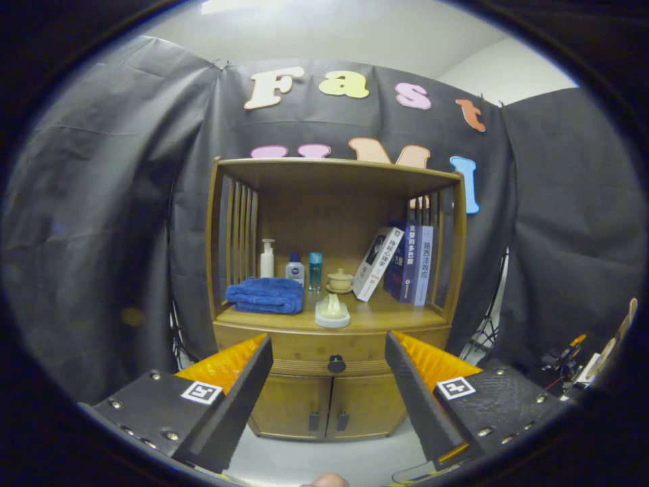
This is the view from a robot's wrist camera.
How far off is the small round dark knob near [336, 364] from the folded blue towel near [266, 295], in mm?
Just about 231 mm.

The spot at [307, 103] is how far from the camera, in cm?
82.4 cm, roughly.

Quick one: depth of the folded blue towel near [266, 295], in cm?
It's about 47.6 cm away.

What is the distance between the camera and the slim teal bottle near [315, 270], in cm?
68.4 cm, roughly.

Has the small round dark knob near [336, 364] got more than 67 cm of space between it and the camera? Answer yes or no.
No.

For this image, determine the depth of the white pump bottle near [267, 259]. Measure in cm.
68.7 cm or so.

